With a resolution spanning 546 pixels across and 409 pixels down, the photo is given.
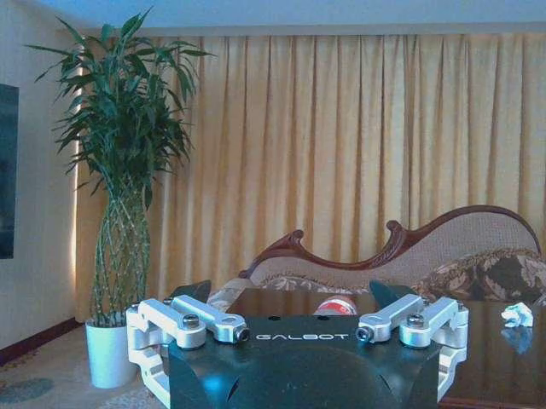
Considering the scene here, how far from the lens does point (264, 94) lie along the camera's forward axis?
2.561 meters

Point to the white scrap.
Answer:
(516, 315)

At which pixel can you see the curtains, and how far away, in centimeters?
(342, 145), 249.8 centimeters

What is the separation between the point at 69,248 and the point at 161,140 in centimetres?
133.8

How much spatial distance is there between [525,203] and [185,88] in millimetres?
2513

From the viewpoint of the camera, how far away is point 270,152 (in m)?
2.551

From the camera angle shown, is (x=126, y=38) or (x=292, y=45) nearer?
(x=126, y=38)

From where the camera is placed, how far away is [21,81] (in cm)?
213.9

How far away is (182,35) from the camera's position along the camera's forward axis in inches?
102.09

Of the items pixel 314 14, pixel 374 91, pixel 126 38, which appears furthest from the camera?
pixel 374 91

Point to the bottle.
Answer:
(337, 307)

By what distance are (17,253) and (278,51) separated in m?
2.295

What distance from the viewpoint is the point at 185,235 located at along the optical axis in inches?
101.68

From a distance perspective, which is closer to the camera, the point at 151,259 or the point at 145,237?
the point at 145,237

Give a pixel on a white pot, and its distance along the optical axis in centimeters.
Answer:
(111, 356), 182.6 centimeters

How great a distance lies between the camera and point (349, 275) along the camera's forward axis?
1.912 m

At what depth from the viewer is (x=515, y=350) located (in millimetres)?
509

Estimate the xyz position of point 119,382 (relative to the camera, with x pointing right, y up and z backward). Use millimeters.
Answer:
(-863, -966, -1852)

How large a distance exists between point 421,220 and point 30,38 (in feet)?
9.624

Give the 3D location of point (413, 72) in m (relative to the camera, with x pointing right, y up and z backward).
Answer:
(1.025, 1.010, -2.473)

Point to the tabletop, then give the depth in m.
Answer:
[495,354], 0.493 m

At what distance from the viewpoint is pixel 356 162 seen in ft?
8.152
